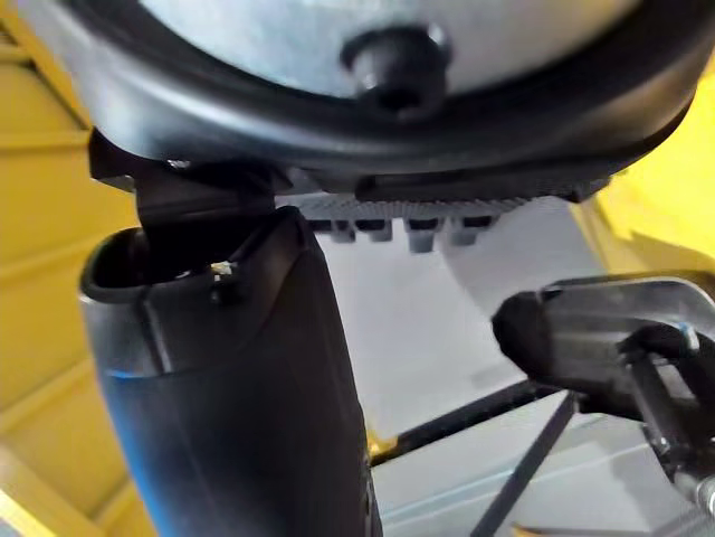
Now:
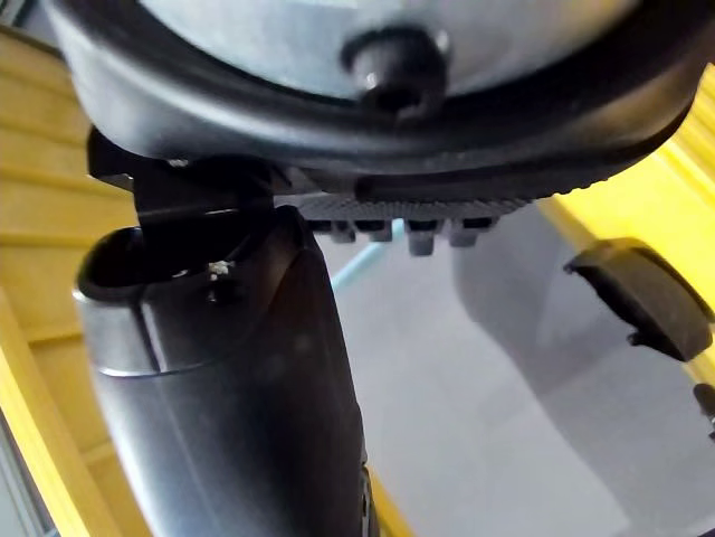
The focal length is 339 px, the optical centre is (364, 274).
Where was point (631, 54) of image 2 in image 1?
on the gripper
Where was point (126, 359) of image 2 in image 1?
moved
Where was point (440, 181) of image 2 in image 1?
on the gripper
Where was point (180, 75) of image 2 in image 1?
on the gripper
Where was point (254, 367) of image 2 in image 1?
on the gripper
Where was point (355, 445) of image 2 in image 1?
on the gripper
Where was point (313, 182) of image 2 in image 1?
on the gripper
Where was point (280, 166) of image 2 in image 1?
on the gripper
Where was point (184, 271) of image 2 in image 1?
on the gripper
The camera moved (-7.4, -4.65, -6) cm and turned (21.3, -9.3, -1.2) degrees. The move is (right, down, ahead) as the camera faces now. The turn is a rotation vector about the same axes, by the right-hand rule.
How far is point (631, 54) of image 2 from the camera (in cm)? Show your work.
Match in image 1: it moves with the camera, so can't triangulate
Estimated depth ≈ 4.9 cm
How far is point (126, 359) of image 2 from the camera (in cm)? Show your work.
Match in image 1: it moved, so can't triangulate
Estimated depth ≈ 6.0 cm
